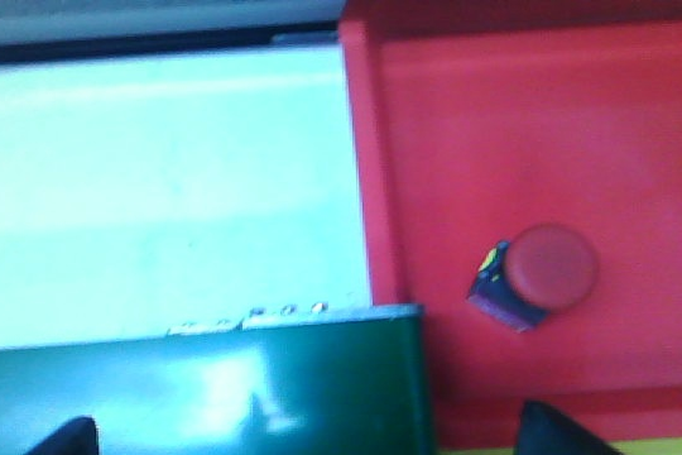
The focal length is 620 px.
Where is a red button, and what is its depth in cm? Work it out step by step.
Location: (551, 262)
Opposite edges: (510, 245), (592, 287)
Size in pixels = sqrt((592 - 510)^2 + (287 - 245)^2) = 92 px
True size: about 3.7 cm
Depth = focal length * true size / size in pixels = 620 * 3.7 / 92 = 24.9 cm
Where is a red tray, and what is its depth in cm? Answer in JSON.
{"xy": [505, 119], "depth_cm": 35.8}
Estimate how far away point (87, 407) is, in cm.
25.9
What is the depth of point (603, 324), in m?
0.335
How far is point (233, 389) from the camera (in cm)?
26.1
